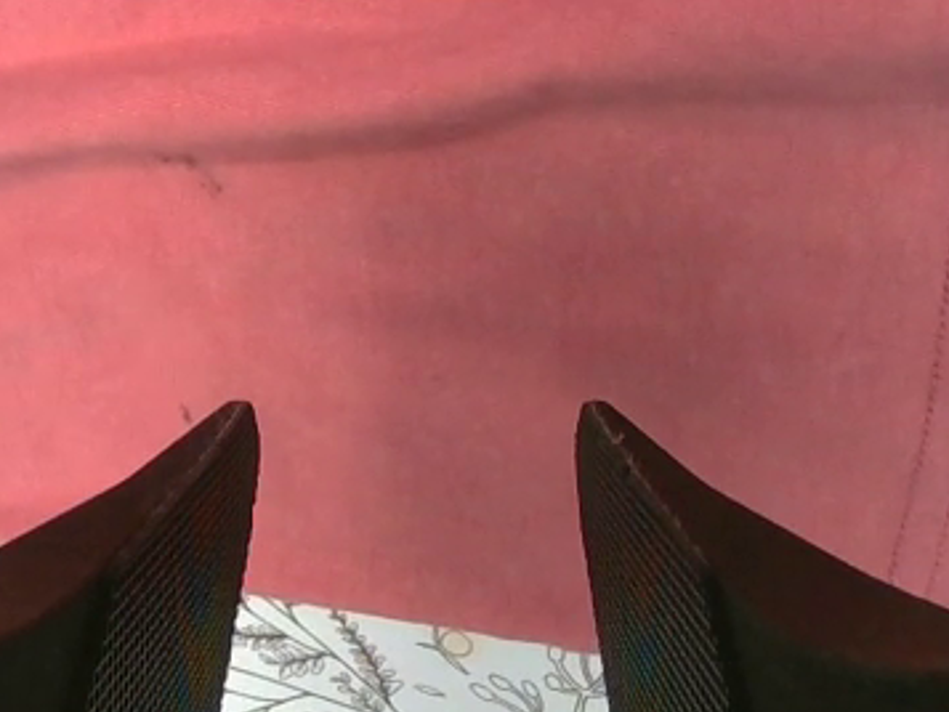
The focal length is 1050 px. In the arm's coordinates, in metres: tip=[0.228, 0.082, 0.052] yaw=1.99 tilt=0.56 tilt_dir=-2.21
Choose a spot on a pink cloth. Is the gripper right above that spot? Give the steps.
Pink cloth: pixel (413, 46)
Going straight down, the gripper lands at: (482, 316)
Error right in the picture ≈ -0.011 m
Error up in the picture ≈ 0.047 m
Picture right, in the arm's axes = (cos(yaw), sin(yaw)) = (cos(1.99), sin(1.99)) = (-0.407, 0.913)
Picture up, in the arm's axes = (-sin(yaw), cos(yaw)) = (-0.913, -0.407)
Move = error right × picture right + error up × picture up = -0.011 × (-0.407, 0.913) + 0.047 × (-0.913, -0.407) = (-0.038, -0.029) m
Target = tip + move = (0.228, 0.082) + (-0.038, -0.029) = (0.190, 0.053) m
Length of the move = √((-0.038)² + (-0.029)²) = 0.048 m
Lined up (within 0.02 m)? 0.048 ≥ 0.02, so no
